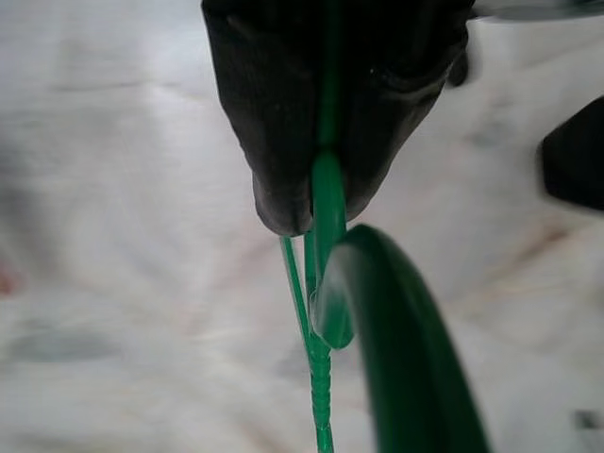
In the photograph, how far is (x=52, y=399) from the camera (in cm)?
72.7

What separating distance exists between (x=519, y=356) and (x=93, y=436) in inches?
34.75

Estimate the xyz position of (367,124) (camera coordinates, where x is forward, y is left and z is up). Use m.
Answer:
(0.063, -0.011, 0.018)

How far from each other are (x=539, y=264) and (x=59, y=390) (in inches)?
39.03

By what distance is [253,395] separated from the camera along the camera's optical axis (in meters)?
0.74

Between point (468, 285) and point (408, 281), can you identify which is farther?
point (468, 285)

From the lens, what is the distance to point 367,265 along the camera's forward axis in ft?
0.23

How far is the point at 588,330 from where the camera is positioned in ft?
2.58

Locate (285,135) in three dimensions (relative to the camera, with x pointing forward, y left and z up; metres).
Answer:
(0.068, 0.003, 0.017)

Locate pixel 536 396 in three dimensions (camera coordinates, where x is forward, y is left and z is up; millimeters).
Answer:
(795, -503, -359)

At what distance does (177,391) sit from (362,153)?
30.79 inches

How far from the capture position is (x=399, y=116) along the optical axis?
0.06m

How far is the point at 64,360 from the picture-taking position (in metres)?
0.72

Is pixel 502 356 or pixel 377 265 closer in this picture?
pixel 377 265

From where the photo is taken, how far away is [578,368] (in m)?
0.80

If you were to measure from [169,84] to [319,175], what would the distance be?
0.63m

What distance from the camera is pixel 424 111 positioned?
2.56 inches

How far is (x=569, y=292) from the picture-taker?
0.77 metres

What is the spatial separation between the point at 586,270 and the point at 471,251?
0.26m

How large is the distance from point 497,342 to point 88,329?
2.701ft
